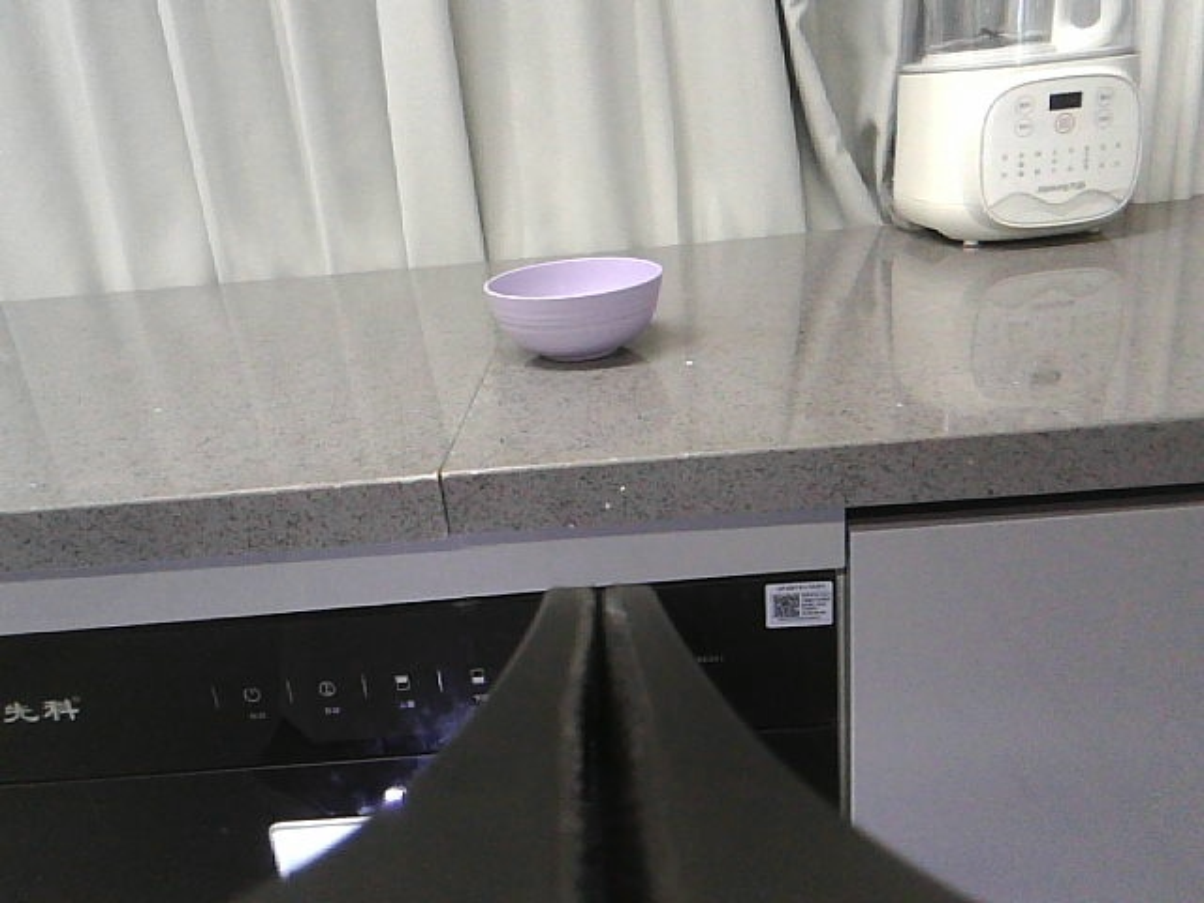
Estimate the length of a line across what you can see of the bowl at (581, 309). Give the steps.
Physical size ≈ 11.6 cm
Opposite edges: (491, 309), (653, 309)
Apparent size = 653 - 491 = 162 px
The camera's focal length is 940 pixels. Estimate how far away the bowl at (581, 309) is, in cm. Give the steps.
Depth = focal length · physical size / apparent size = 940 · 11.6 / 162 = 67.3 cm
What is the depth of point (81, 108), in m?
1.07
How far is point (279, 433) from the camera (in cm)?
60.4
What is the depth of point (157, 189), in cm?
110.4
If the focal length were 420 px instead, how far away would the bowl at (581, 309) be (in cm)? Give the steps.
Depth = focal length · physical size / apparent size = 420 · 11.6 / 162 = 30.1 cm
